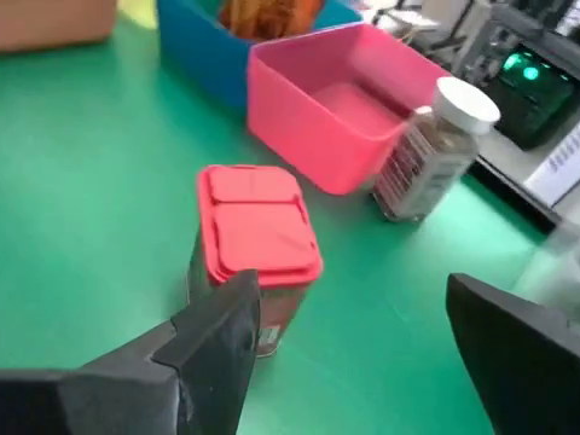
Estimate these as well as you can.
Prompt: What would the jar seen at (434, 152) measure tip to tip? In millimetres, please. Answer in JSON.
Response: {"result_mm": 113}

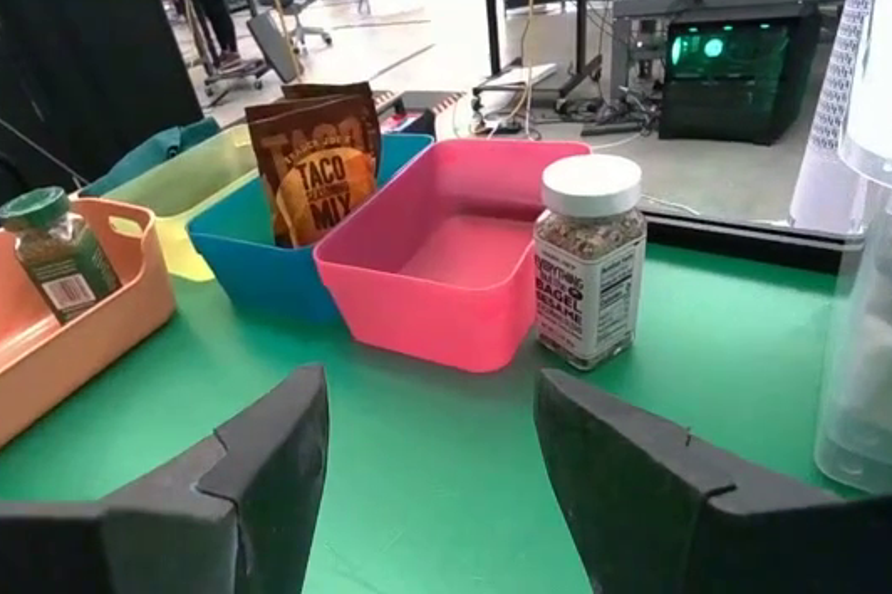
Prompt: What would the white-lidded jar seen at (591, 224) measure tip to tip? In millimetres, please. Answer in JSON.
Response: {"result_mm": 113}

